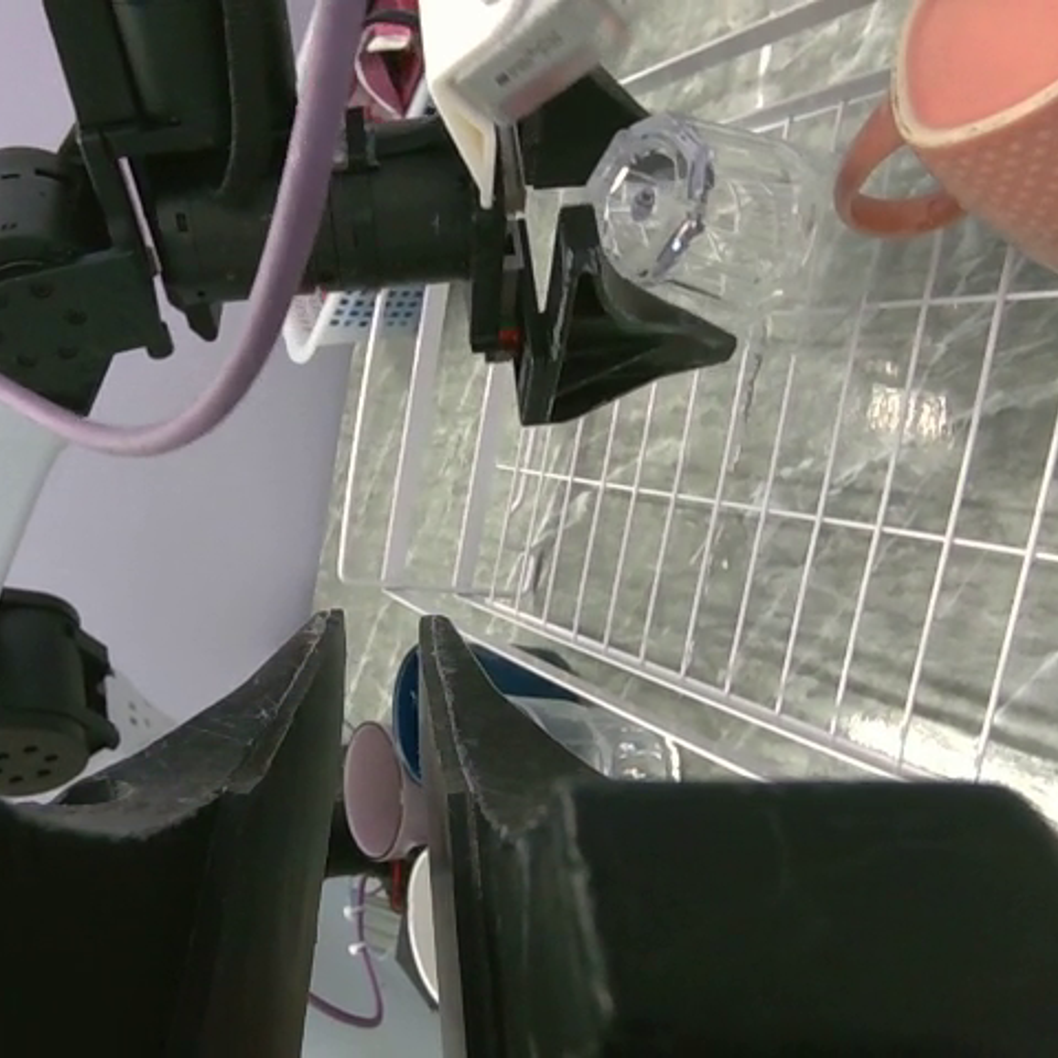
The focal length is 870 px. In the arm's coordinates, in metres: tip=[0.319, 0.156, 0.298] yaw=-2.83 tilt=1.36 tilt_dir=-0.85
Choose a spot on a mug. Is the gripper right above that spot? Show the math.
Mug: at (992, 104)
Going straight down, the gripper lands: right of the image
Gap right in the image ~ 0.047 m, after correcting for the viewing angle (in raw pixels, the point is left of the landing spot)
Gap up in the image ~ 0.124 m
Image right, in the arm's axes = (cos(yaw), sin(yaw)) = (cos(-2.83), sin(-2.83)) = (-0.952, -0.307)
Image up, in the arm's axes = (-sin(yaw), cos(yaw)) = (0.307, -0.952)
Move = gap right * image right + gap up * image up = 0.047 * (-0.952, -0.307) + 0.124 * (0.307, -0.952) = (-0.007, -0.132) m
Goal = tip + move = (0.319, 0.156) + (-0.007, -0.132) = (0.312, 0.024) m
Length of the move = sqrt((-0.007)**2 + (-0.132)**2) = 0.132 m
Lined up (within 0.02 m)? 0.132 >= 0.02, so no
